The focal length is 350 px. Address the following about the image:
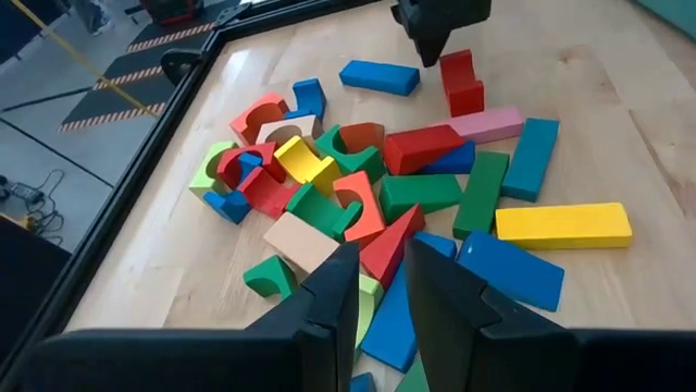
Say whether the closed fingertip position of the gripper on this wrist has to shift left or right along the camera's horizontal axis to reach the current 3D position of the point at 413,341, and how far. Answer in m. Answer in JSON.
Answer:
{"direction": "right", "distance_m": 0.028}

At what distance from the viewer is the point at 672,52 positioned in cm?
29.8

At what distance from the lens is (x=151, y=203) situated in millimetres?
394

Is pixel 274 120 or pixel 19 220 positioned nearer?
pixel 274 120

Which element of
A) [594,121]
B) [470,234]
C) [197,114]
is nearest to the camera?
[470,234]

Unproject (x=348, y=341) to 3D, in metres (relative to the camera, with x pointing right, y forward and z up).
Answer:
(-0.001, 0.078, -0.031)

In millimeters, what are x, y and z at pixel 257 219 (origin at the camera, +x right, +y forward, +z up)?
(-87, 329, -18)

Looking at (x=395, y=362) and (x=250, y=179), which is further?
(x=250, y=179)

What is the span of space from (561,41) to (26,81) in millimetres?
5280

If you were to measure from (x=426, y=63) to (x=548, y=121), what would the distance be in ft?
0.408

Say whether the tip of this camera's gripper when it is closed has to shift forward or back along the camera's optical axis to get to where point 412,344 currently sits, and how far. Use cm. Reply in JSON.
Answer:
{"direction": "forward", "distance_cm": 10.1}

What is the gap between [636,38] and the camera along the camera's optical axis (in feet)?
1.048

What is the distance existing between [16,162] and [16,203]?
2.050 ft

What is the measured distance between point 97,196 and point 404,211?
2.333m

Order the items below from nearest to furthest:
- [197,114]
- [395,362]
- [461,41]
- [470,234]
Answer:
1. [395,362]
2. [470,234]
3. [461,41]
4. [197,114]

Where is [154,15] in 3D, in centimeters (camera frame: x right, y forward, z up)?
(-194.4, 346.2, 182.3)

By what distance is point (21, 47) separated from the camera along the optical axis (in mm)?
4350

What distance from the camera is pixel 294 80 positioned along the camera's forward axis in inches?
18.04

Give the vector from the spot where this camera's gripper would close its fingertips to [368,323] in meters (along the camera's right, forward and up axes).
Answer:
(0.001, 0.114, -0.060)

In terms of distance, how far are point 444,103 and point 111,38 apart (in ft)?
15.537

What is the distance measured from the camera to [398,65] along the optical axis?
37.9cm

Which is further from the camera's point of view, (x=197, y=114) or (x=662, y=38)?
(x=197, y=114)

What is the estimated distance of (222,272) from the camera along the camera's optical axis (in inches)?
11.95

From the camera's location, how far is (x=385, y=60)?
423 mm

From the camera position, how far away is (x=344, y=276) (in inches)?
3.13

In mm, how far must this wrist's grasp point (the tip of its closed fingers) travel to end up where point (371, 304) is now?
125

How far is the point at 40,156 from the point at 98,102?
23.43 inches
